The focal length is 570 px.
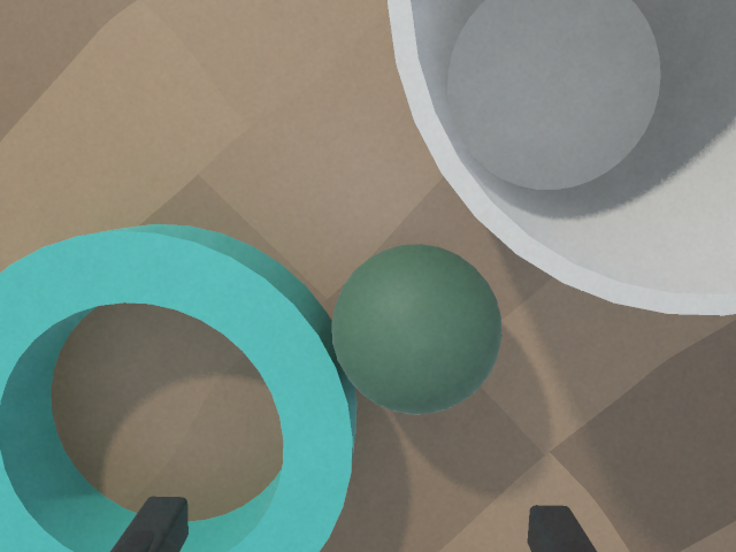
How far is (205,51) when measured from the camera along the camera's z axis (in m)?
0.15

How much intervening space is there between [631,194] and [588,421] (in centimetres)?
7.3

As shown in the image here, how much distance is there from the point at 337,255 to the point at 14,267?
0.08 m

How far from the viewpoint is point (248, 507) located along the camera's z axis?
17.2 centimetres

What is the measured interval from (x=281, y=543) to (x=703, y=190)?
134mm

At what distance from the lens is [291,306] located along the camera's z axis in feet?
0.47

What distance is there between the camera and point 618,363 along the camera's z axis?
0.545 feet

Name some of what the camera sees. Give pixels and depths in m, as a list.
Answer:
- cup [588,136]: 0.152 m
- ball [416,329]: 0.123 m

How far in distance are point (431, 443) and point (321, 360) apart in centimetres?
5.1

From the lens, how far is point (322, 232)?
16.2 cm

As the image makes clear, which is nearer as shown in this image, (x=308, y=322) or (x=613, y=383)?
(x=308, y=322)

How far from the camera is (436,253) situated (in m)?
0.14

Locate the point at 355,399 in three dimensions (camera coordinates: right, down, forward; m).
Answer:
(-0.004, 0.037, 0.168)

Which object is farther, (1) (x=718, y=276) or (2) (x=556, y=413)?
(2) (x=556, y=413)

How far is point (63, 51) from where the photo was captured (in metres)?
0.16

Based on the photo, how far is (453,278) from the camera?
0.13 metres

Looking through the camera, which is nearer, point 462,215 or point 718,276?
point 718,276

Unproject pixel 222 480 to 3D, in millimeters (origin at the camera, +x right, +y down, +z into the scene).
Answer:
(-45, 64, 176)
